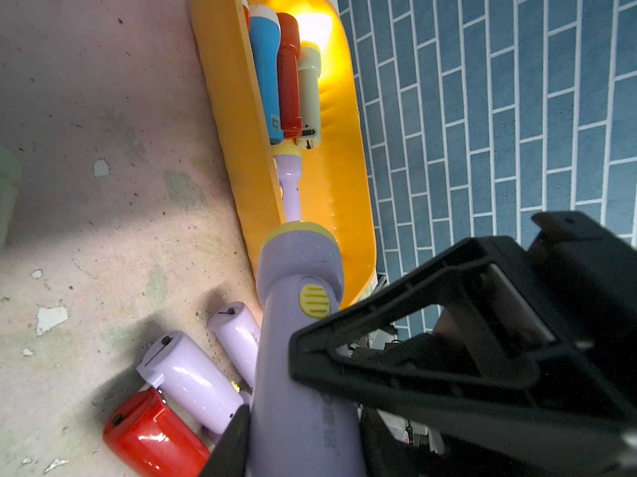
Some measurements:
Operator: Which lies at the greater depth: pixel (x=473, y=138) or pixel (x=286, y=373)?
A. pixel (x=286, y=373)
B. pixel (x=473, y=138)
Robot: B
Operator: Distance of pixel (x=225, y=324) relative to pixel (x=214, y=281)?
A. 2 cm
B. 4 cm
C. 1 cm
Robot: B
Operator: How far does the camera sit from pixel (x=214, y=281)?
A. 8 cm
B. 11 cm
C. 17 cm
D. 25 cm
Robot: D
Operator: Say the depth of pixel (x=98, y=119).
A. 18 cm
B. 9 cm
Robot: A
